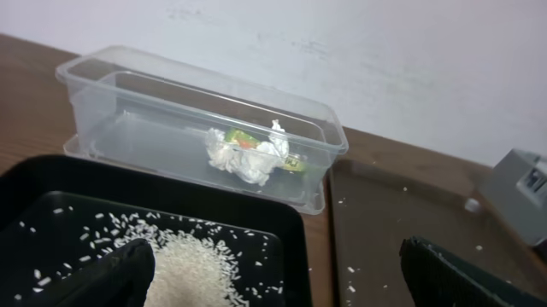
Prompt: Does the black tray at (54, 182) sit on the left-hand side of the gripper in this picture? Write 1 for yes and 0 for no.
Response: 1

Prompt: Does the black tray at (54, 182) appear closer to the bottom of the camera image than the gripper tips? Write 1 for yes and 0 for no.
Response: 0.

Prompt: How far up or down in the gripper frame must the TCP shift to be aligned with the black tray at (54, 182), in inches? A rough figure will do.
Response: It's 3 inches down in the gripper's frame.

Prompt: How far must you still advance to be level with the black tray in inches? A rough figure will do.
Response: 6 inches or so.

